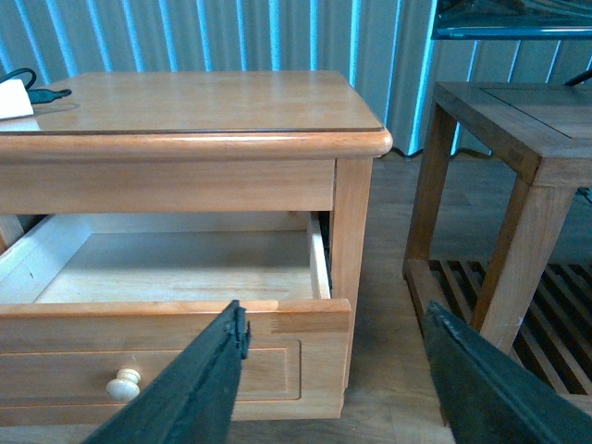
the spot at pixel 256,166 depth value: 37.2cm
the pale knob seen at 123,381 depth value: 30.0cm
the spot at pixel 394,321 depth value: 80.6cm
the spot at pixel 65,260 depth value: 50.2cm
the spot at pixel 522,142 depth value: 39.8cm
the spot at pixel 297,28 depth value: 143.2cm
